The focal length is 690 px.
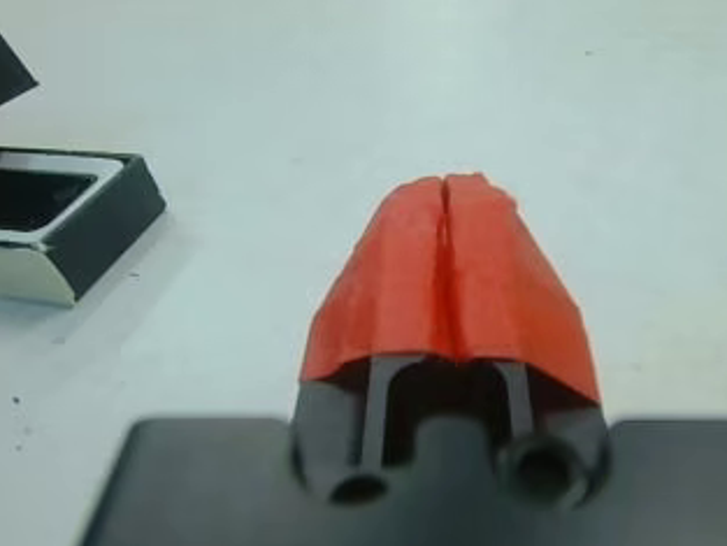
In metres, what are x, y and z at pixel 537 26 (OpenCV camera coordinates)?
(0.084, -0.119, 0.325)

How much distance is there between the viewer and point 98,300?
21.7cm

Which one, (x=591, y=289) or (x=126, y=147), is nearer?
(x=591, y=289)

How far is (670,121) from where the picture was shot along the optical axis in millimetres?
236

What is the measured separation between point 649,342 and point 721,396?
0.02 meters

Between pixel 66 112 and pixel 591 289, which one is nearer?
pixel 591 289

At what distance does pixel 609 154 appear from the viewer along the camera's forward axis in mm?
226

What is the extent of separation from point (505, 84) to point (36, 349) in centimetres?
19.6

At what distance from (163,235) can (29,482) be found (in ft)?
0.31

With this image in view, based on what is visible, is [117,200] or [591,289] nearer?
[591,289]

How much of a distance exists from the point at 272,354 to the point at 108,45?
0.940 ft

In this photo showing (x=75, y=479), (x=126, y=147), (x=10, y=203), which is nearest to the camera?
(x=75, y=479)

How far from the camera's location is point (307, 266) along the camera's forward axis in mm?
210

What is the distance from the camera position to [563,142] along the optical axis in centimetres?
23.8

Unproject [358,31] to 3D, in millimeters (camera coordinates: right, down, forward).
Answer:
(-2, -126, 360)

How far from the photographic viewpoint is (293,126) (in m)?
0.29

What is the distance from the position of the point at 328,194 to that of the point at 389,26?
0.16 meters

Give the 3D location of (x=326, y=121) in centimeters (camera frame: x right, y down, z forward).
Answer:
(-1.5, -6.2, 28.5)

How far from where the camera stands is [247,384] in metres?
0.18

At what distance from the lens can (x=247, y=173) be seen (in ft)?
0.86

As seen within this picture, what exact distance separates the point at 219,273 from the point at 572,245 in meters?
0.11

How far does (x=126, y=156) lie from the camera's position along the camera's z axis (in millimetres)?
235

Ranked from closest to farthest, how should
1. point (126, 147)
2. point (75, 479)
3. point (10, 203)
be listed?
point (75, 479) < point (10, 203) < point (126, 147)
